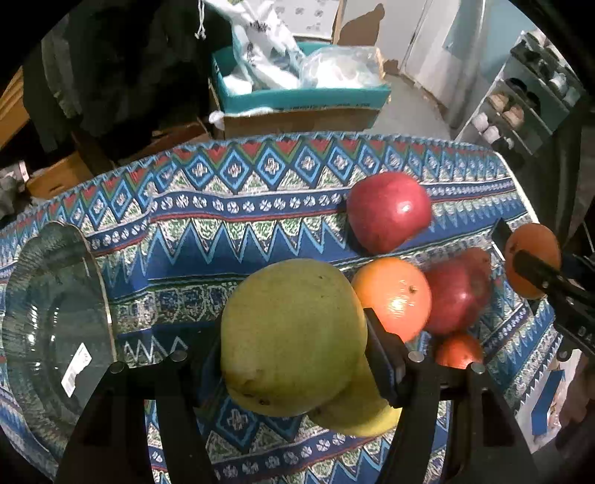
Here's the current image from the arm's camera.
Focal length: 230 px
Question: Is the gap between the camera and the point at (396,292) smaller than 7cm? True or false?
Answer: False

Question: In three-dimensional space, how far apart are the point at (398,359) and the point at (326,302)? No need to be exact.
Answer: 3cm

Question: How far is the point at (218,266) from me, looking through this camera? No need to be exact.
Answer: 16cm

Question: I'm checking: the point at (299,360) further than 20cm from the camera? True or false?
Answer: False

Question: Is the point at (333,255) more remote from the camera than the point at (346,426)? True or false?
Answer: True

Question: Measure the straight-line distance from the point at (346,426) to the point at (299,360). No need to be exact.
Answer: 7cm

